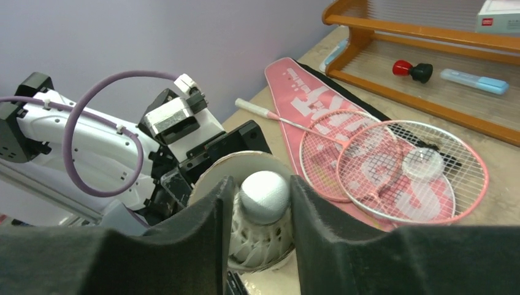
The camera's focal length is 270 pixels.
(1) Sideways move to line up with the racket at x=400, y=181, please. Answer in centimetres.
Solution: 24.2 centimetres to the right
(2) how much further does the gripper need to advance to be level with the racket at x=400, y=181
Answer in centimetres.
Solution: 17.1 centimetres
